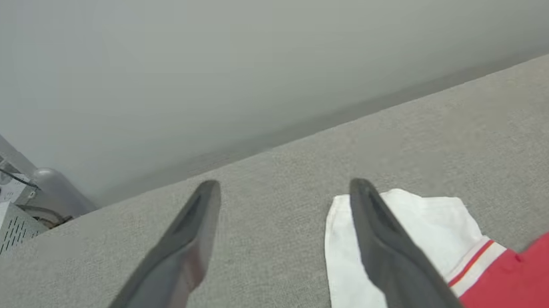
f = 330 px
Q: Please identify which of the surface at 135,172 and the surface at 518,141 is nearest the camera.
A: The surface at 518,141.
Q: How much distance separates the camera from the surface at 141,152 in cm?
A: 59.0cm.
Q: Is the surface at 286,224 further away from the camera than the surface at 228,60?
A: No.
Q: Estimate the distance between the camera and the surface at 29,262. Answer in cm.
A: 32.8cm.
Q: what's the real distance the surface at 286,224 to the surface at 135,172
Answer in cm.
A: 41.9cm.
